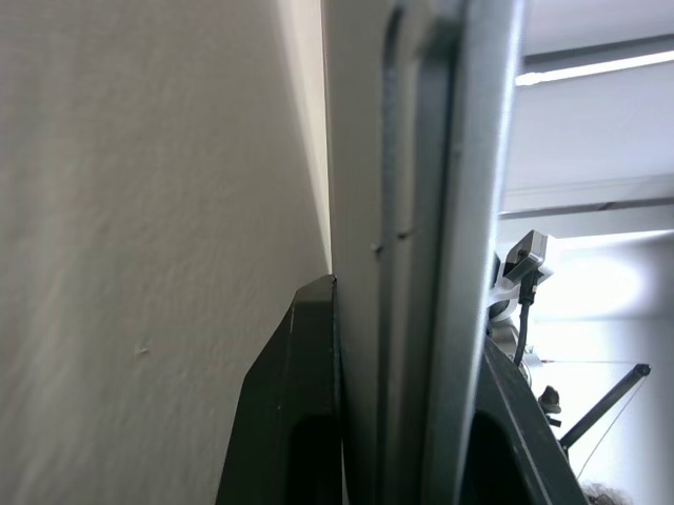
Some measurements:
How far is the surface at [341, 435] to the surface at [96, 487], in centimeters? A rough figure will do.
around 5 cm
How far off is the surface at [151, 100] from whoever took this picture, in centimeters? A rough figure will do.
around 9 cm
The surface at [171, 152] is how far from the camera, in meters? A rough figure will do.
around 0.10 m
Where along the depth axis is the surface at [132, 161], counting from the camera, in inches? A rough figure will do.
around 3 in
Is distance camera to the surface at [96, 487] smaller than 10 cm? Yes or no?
yes
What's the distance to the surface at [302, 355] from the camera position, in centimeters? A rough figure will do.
around 7 cm
